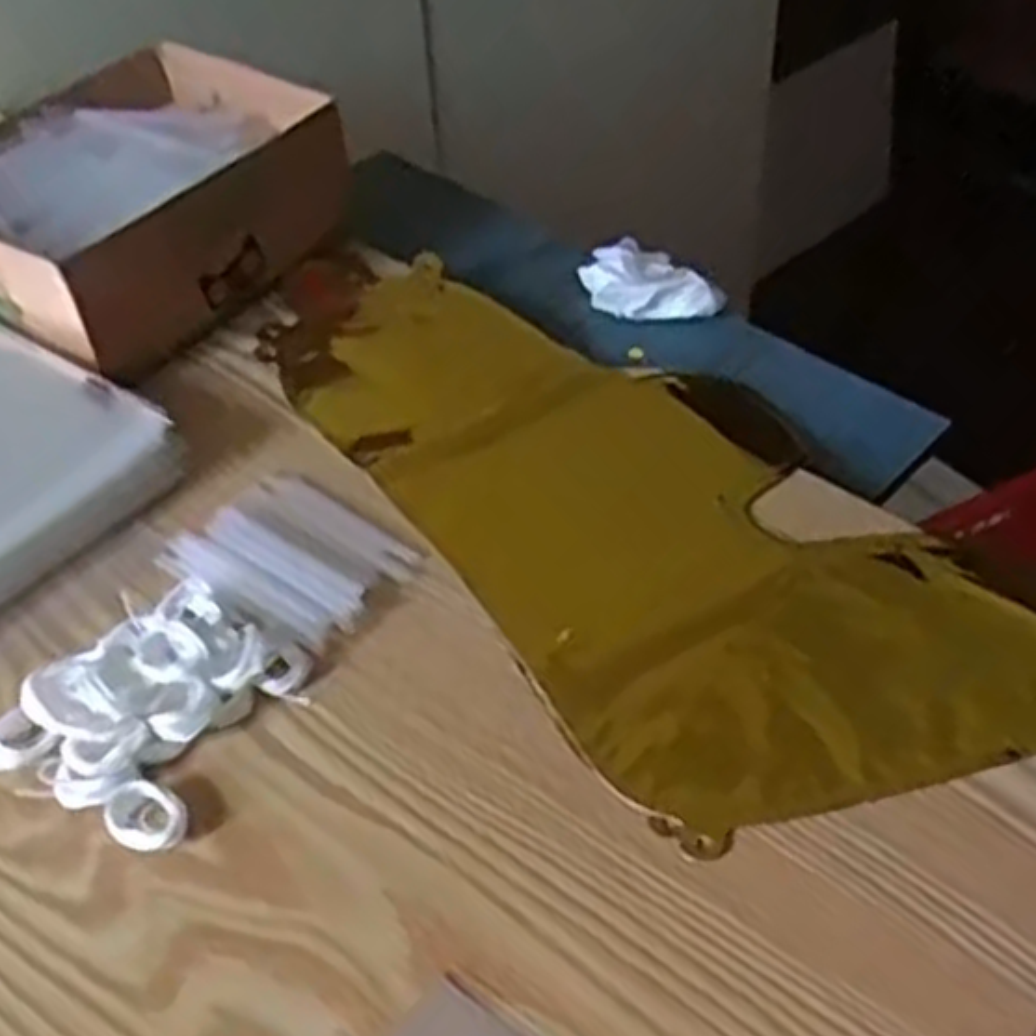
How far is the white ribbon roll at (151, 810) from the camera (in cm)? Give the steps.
Opposite edges: (102, 815), (189, 815)
Real size ≈ 3.0 cm
Apparent size = 189 - 102 = 87 px
Focal length ≈ 1290 px
Distance = focal length × real size / apparent size = 1290 × 3.0 / 87 = 44.5 cm
